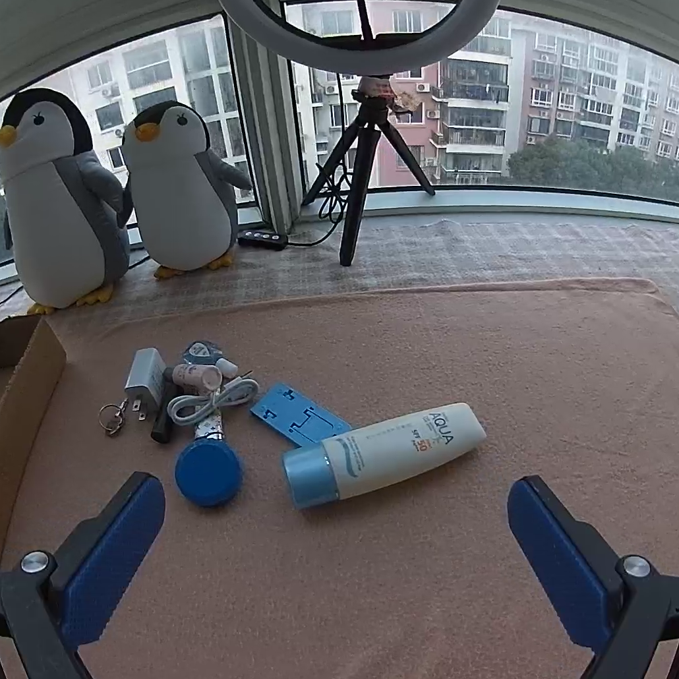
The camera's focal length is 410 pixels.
Prompt: If I put my fingers on the right side of the blue round lid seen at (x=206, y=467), from the camera's view, are they between the blue round lid and the sunscreen tube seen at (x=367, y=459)?
Response: yes

Prompt: If the blue round lid were knocked straight sideways toward the farther of the photo's left and right edges, which edge would it head for, right or left?
Response: right

